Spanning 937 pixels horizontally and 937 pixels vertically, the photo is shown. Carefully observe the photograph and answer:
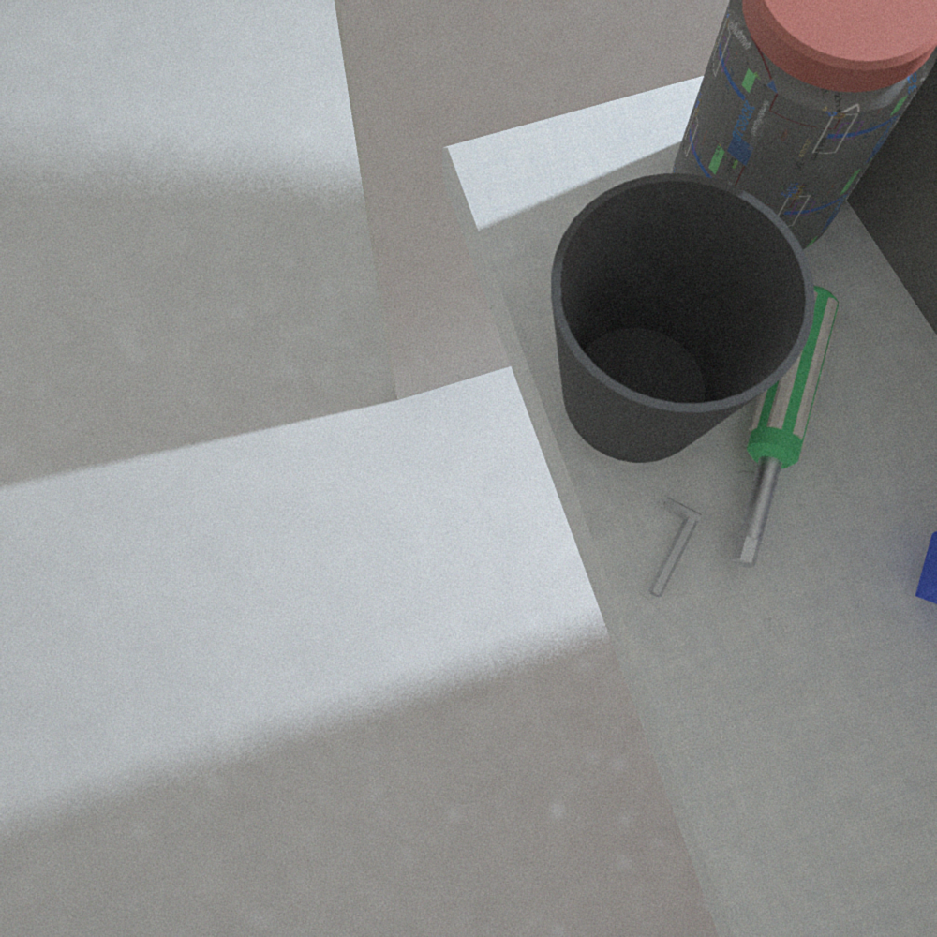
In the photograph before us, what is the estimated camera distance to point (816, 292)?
0.431 m

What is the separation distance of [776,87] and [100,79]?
1170 mm

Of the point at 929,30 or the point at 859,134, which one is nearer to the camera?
the point at 929,30

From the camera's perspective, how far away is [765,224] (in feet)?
1.187

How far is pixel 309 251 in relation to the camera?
4.109 ft

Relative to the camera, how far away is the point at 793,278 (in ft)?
1.176

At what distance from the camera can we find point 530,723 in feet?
3.587

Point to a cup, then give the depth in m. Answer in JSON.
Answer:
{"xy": [674, 311], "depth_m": 0.428}

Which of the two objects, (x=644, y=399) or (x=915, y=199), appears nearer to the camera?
(x=644, y=399)

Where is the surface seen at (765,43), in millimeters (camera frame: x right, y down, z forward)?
(98, -141, 351)

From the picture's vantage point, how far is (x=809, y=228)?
43.3cm

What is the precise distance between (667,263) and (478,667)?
30.10 inches

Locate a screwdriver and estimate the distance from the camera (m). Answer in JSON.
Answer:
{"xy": [784, 425], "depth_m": 0.414}

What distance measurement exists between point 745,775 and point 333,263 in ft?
3.151

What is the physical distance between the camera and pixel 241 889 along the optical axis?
104.3cm

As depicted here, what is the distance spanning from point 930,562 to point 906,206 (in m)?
0.145

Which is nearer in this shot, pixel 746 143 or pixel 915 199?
pixel 746 143

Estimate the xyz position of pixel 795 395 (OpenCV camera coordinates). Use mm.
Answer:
(129, -29, 418)

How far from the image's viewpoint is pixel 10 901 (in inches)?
40.82
